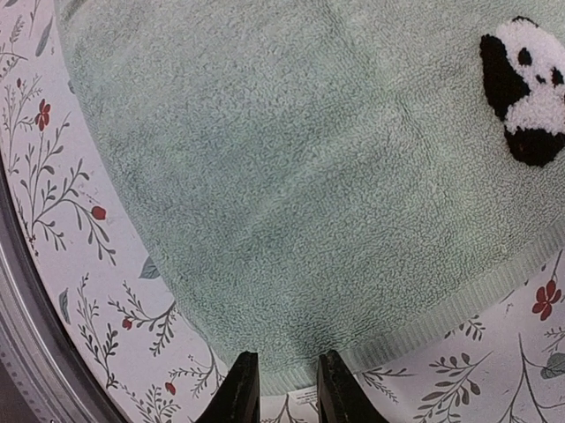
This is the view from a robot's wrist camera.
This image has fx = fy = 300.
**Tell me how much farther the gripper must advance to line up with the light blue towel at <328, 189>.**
4 centimeters

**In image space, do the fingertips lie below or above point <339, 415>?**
above

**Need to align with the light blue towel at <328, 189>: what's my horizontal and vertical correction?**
right: 2 centimeters, up: 5 centimeters

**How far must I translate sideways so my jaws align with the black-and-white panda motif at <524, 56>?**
right: 10 centimeters

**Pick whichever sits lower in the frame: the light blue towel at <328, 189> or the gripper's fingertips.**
the gripper's fingertips

